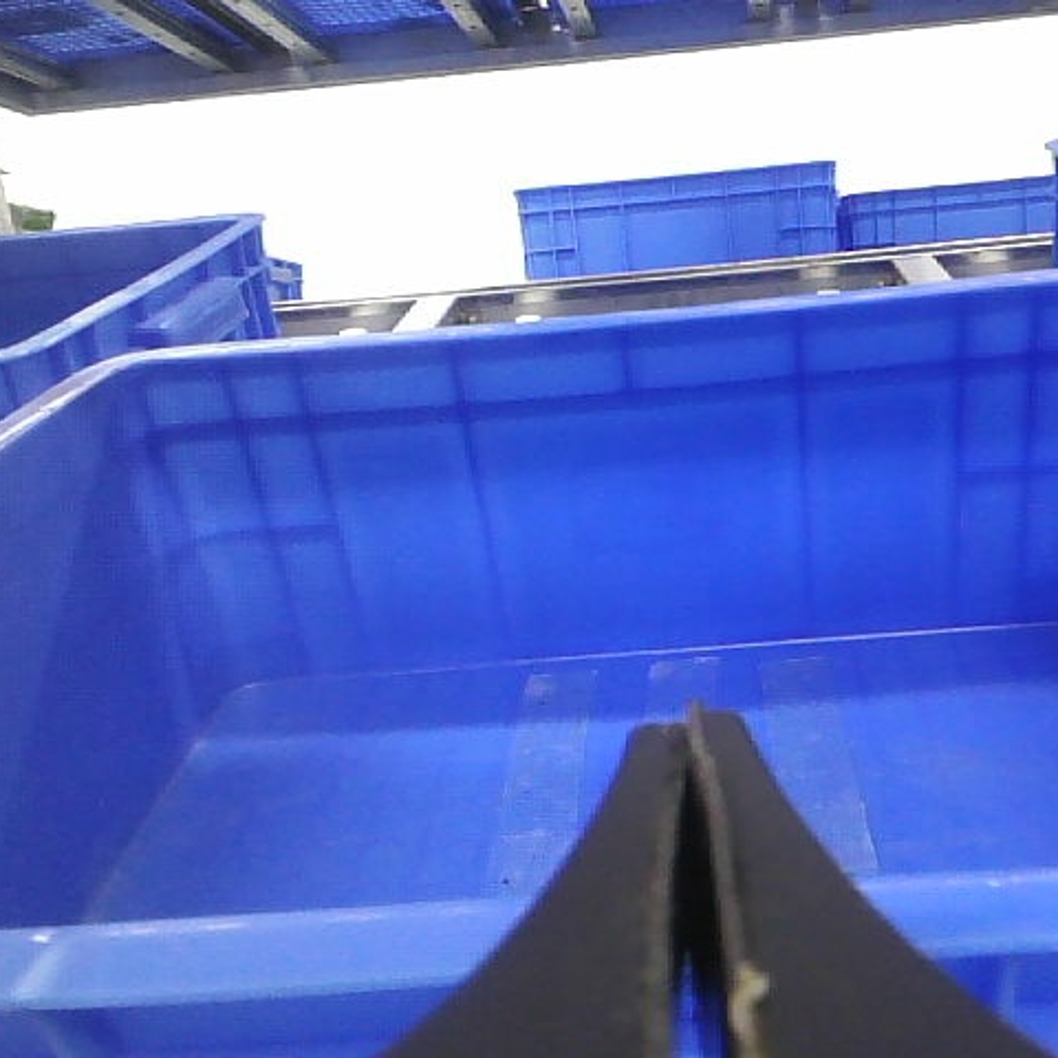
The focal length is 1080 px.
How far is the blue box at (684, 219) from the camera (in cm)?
146.0
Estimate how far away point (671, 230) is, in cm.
147.5
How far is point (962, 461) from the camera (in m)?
0.46
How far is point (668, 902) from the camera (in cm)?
7.9
